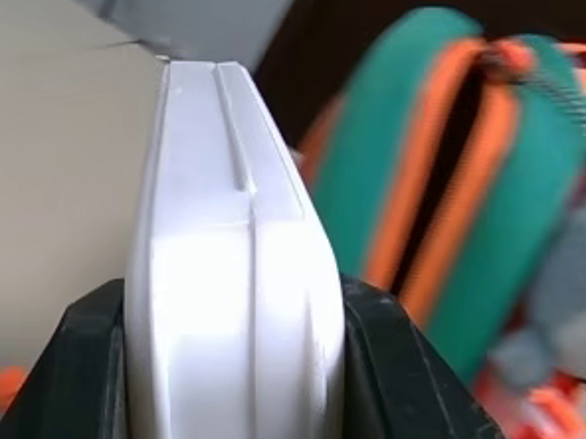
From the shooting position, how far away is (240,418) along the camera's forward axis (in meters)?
0.102

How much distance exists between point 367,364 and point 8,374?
29.8cm

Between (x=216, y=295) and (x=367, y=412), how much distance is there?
2.4 centimetres

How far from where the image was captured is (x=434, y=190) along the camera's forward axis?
300 mm

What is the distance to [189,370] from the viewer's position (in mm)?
100

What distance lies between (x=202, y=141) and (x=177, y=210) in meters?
0.035

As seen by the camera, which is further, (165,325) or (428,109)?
(428,109)

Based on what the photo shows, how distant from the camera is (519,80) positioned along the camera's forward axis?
29.8cm

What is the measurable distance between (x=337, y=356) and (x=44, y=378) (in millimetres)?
39

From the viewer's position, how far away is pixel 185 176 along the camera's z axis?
122 mm

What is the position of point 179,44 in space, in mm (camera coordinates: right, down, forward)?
(-400, -609, 2752)

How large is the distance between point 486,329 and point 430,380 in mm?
196

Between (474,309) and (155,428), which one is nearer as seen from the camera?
(155,428)

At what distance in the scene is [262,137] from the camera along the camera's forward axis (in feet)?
0.473

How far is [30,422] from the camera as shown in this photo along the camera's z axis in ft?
0.280

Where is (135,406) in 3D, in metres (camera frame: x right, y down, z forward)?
(-0.021, 0.025, 0.101)

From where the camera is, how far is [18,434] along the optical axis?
0.084 metres

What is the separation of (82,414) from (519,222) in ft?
0.710

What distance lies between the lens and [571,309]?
0.270m

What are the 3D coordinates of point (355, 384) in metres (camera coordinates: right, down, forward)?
(0.008, 0.021, 0.101)
